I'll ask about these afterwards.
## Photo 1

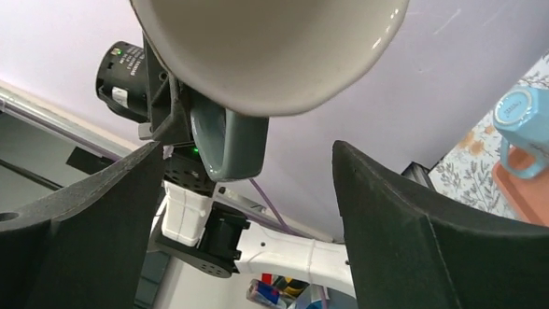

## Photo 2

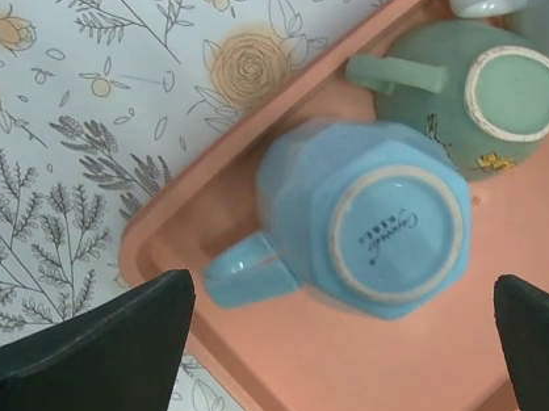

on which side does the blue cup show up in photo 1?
right

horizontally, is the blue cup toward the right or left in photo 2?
right

